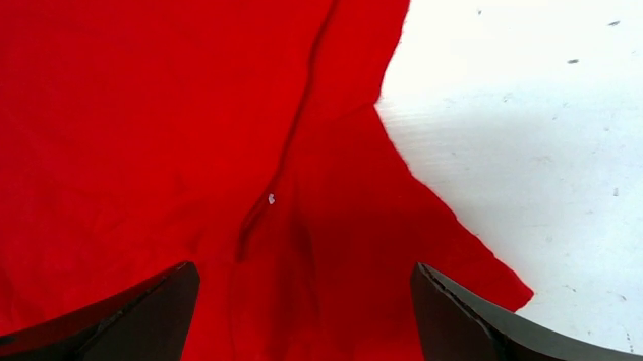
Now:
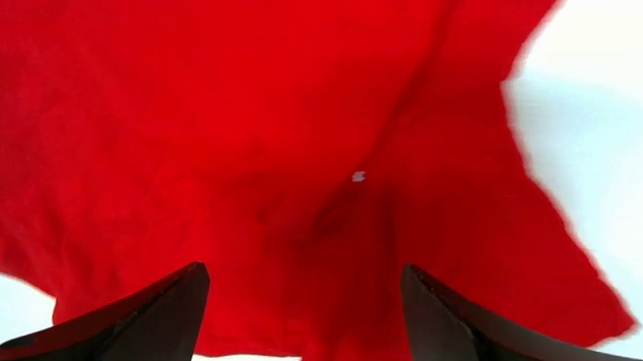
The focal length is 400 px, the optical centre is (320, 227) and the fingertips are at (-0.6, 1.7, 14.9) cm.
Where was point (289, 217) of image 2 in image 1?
[217, 243]
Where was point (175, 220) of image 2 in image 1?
[116, 262]
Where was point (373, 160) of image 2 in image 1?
[279, 183]
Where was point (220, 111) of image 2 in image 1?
[144, 159]
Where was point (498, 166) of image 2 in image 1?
[386, 172]
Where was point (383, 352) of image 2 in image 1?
[322, 358]
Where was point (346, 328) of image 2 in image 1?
[287, 341]
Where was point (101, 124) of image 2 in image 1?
[40, 184]
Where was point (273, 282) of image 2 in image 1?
[214, 307]
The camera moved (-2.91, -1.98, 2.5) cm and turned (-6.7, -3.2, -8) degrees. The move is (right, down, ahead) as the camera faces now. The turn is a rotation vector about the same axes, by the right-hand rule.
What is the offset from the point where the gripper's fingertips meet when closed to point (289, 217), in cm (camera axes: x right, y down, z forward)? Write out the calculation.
In image 1: (217, 243)
Lens distortion: small
Corrected for the turn = (217, 243) rotated by (6.7, 3.2, 8) degrees = (242, 184)
Disparity in x = 242 - 289 = -47 px
Pixels from centre = 242 - 320 = -78 px
Depth = (focal length * move right - pixels from centre * move ahead) / disparity = (400 * (-2.91) - (-78) * 2.5) / (-47) = (-1164 - (-195)) / (-47) = -969 / (-47) = 20.6 cm
Right of the camera = (x - centre x) * depth / focal length = (289 - 320) * 20.6 / 400 = -1.6 cm
Down from the camera = (y - centre y) * depth / focal length = (217 - 227) * 20.6 / 400 = -0.5 cm
Offset = (right, down, depth) - fingertips = (-1.6, -0.5, 20.6) - (-0.6, 1.7, 14.9) = (-1.0, -2.2, 5.7) cm
Between the fingers? no
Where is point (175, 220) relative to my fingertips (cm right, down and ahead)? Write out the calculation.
In image 1: (116, 262)
Lens distortion: small
Corrected for the turn = (116, 262) rotated by (6.7, 3.2, 8) degrees = (144, 189)
Disparity in x = 144 - 175 = -31 px
Pixels from centre = 144 - 320 = -176 px
Depth = (focal length * move right - pixels from centre * move ahead) / disparity = (400 * (-2.91) - (-176) * 2.5) / (-31) = (-1164 - (-440)) / (-31) = -724 / (-31) = 23.4 cm
Right of the camera = (x - centre x) * depth / focal length = (175 - 320) * 23.4 / 400 = -8.5 cm
Down from the camera = (y - centre y) * depth / focal length = (220 - 227) * 23.4 / 400 = -0.4 cm
Offset = (right, down, depth) - fingertips = (-8.5, -0.4, 23.4) - (-0.6, 1.7, 14.9) = (-7.9, -2.1, 8.5) cm
Between the fingers? no
